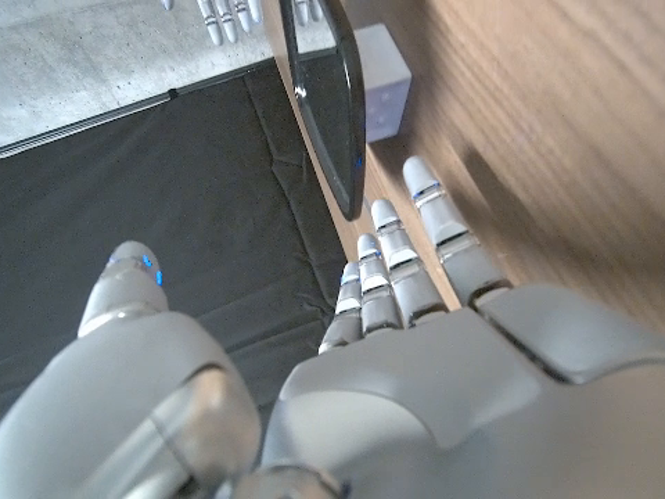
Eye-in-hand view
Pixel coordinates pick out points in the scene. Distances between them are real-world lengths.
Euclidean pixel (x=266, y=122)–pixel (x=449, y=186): 77 cm
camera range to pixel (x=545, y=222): 14 cm
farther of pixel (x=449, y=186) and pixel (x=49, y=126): pixel (x=49, y=126)
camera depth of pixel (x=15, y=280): 69 cm
